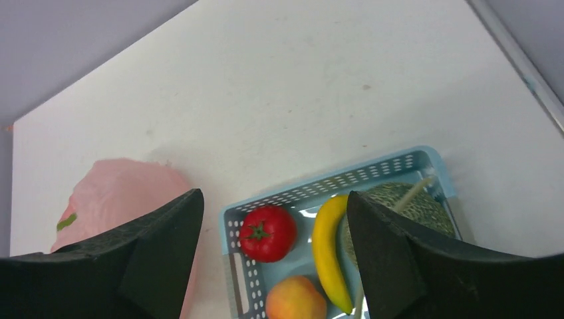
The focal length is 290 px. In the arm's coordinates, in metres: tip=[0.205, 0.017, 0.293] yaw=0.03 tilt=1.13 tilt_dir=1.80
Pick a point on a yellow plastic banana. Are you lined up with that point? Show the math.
Yellow plastic banana: pixel (332, 212)
Going straight down, the gripper lands at: (355, 213)
Offset right in the image ≈ -0.027 m
Offset up in the image ≈ 0.001 m
Image right, in the arm's axes = (cos(yaw), sin(yaw)) = (cos(0.03), sin(0.03)) = (1.000, 0.030)
Image up, in the arm's axes = (-sin(yaw), cos(yaw)) = (-0.030, 1.000)
Move = offset right × image right + offset up × image up = -0.027 × (1.000, 0.030) + 0.001 × (-0.030, 1.000) = (-0.027, 0.000) m
New position = tip + move = (0.205, 0.017) + (-0.027, 0.000) = (0.178, 0.017) m
Distance to move = √((-0.027)² + 0.000²) = 0.027 m
Lined up (within 0.02 m)? 0.027 ≥ 0.02, so no
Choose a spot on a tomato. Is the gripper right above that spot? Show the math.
Tomato: pixel (269, 229)
Going straight down, the gripper lands at: (355, 213)
Offset right in the image ≈ -0.107 m
Offset up in the image ≈ -0.022 m
Image right, in the arm's axes = (cos(yaw), sin(yaw)) = (cos(0.03), sin(0.03)) = (1.000, 0.030)
Image up, in the arm's axes = (-sin(yaw), cos(yaw)) = (-0.030, 1.000)
Move = offset right × image right + offset up × image up = -0.107 × (1.000, 0.030) + (-0.022) × (-0.030, 1.000) = (-0.106, -0.025) m
New position = tip + move = (0.205, 0.017) + (-0.106, -0.025) = (0.099, -0.008) m
Distance to move = √((-0.106)² + (-0.025)²) = 0.109 m
Lined up (within 0.02 m)? 0.109 ≥ 0.02, so no
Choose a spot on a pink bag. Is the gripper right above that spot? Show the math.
Pink bag: pixel (126, 187)
Going straight down, the gripper lands at: (355, 213)
Offset right in the image ≈ -0.332 m
Offset up in the image ≈ 0.040 m
Image right, in the arm's axes = (cos(yaw), sin(yaw)) = (cos(0.03), sin(0.03)) = (1.000, 0.030)
Image up, in the arm's axes = (-sin(yaw), cos(yaw)) = (-0.030, 1.000)
Move = offset right × image right + offset up × image up = -0.332 × (1.000, 0.030) + 0.040 × (-0.030, 1.000) = (-0.333, 0.030) m
New position = tip + move = (0.205, 0.017) + (-0.333, 0.030) = (-0.128, 0.047) m
Distance to move = √((-0.333)² + 0.030²) = 0.334 m
Lined up (within 0.02 m)? 0.334 ≥ 0.02, so no
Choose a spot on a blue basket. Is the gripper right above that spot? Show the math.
Blue basket: pixel (408, 165)
Going straight down, the gripper lands at: (355, 213)
Offset right in the image ≈ 0.074 m
Offset up in the image ≈ 0.058 m
Image right, in the arm's axes = (cos(yaw), sin(yaw)) = (cos(0.03), sin(0.03)) = (1.000, 0.030)
Image up, in the arm's axes = (-sin(yaw), cos(yaw)) = (-0.030, 1.000)
Move = offset right × image right + offset up × image up = 0.074 × (1.000, 0.030) + 0.058 × (-0.030, 1.000) = (0.072, 0.060) m
New position = tip + move = (0.205, 0.017) + (0.072, 0.060) = (0.277, 0.077) m
Distance to move = √(0.072² + 0.060²) = 0.094 m
Lined up (within 0.02 m)? 0.094 ≥ 0.02, so no
